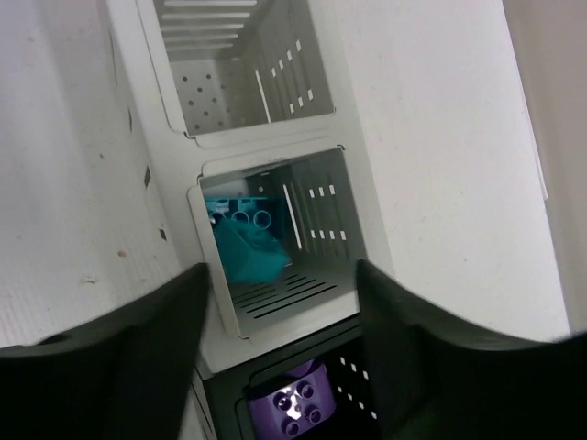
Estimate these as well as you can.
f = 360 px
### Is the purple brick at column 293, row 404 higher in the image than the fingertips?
No.

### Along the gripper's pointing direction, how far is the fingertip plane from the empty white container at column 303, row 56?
11.1 cm.

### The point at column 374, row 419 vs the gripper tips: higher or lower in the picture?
Lower.

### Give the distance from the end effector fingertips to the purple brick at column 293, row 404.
11.6 cm.

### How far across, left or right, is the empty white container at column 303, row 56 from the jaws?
1.0 cm right.

